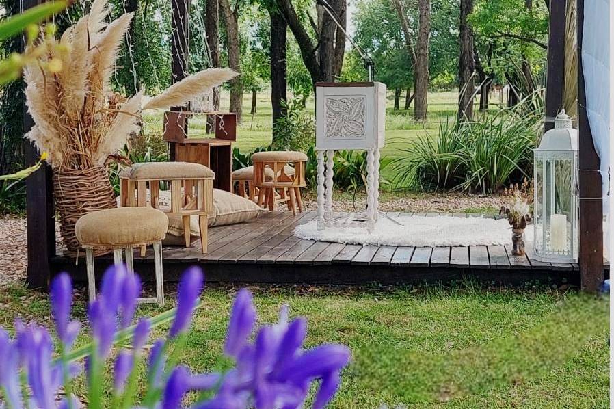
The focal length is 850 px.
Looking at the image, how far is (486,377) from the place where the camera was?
117 inches

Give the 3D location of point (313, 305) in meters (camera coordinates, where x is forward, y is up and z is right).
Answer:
(3.73, -0.44, 0.03)

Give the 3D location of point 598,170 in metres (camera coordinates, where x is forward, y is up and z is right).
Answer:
(3.57, 0.14, 1.22)

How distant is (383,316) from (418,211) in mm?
3171

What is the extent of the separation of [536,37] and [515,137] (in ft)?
13.7

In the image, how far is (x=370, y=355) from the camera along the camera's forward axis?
10.0 ft

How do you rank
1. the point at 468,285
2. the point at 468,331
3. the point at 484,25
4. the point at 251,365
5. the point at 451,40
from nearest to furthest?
the point at 251,365
the point at 468,331
the point at 468,285
the point at 484,25
the point at 451,40

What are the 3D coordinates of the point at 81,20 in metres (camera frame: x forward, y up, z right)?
(3.38, 0.73, -0.90)

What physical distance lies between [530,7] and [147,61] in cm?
571

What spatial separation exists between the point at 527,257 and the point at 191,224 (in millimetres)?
1763

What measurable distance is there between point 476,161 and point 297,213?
2.23 meters

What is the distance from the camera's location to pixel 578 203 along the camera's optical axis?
146 inches

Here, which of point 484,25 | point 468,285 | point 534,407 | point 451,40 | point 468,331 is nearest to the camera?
point 534,407

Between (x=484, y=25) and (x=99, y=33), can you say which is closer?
(x=99, y=33)

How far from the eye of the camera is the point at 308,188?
305 inches

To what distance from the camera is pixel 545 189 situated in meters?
3.94

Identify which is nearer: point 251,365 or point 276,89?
point 251,365

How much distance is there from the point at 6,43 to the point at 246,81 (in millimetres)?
8714

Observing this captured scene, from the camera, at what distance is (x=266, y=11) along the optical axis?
1602 cm

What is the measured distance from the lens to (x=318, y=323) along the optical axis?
3.43 metres

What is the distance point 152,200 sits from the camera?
427cm

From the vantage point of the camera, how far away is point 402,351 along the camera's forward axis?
10.2 ft
